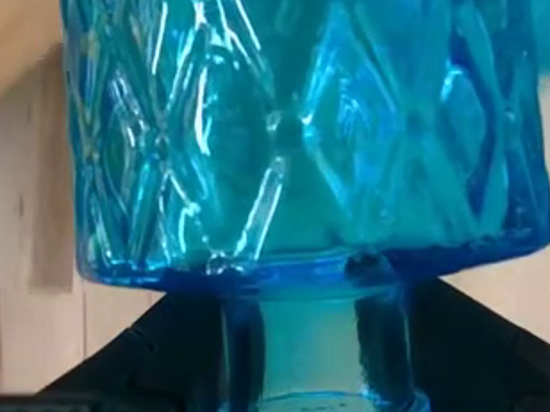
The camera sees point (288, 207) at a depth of 65 mm.
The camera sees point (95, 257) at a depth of 74 mm.
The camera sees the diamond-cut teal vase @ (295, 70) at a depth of 65 mm.
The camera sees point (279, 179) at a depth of 65 mm.
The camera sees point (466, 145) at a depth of 71 mm.
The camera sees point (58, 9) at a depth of 208 mm.
